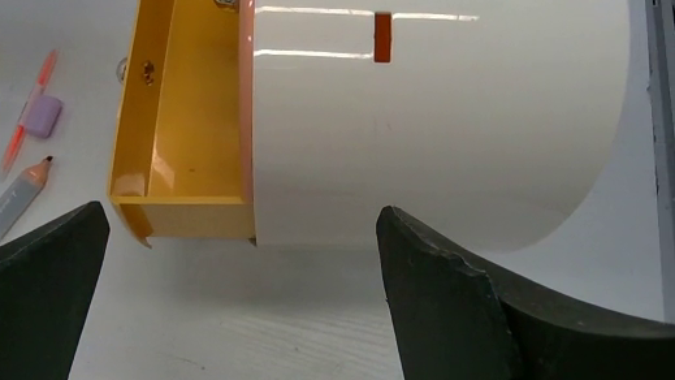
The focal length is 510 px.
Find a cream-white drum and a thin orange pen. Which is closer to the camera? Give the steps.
Cream-white drum: pixel (436, 13), depth ~ 21.9 cm
Thin orange pen: pixel (17, 139), depth ~ 48.5 cm
Compare the depths: 21.9 < 48.5
Closer to the camera: cream-white drum
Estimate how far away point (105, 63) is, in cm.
52.0
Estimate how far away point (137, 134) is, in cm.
32.1
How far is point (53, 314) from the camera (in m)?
0.114
